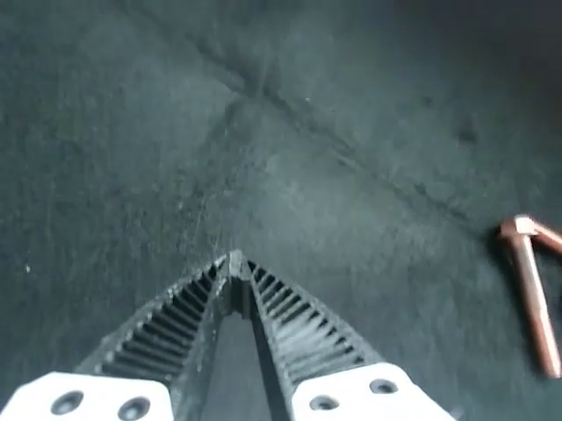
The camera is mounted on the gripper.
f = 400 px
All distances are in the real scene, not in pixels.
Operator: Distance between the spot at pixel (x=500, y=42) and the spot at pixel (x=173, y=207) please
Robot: 22.6 cm or so.
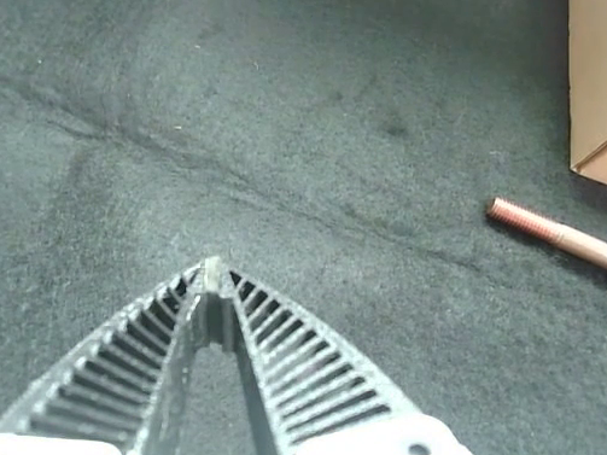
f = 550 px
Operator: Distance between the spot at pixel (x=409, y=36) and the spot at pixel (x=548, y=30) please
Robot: 8.5 cm or so.
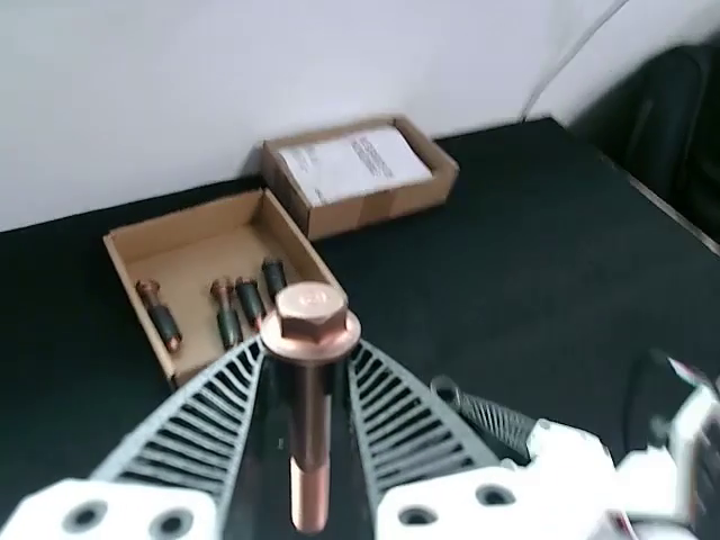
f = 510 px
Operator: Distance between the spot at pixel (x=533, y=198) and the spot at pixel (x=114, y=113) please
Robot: 48.2 cm or so.
